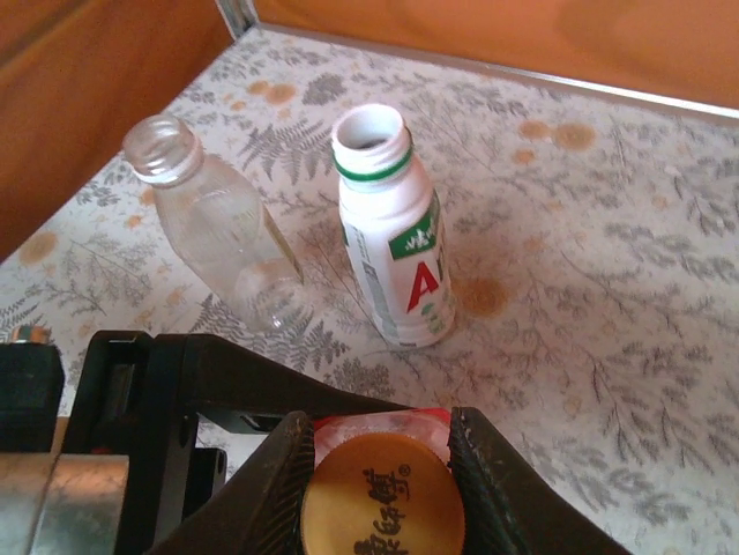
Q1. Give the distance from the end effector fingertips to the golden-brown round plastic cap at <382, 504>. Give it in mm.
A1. 16

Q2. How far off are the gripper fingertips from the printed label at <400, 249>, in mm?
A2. 164

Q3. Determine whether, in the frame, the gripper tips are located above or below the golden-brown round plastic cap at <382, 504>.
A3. above

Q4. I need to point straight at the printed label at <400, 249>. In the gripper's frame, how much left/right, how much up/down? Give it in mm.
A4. right: 13 / down: 26

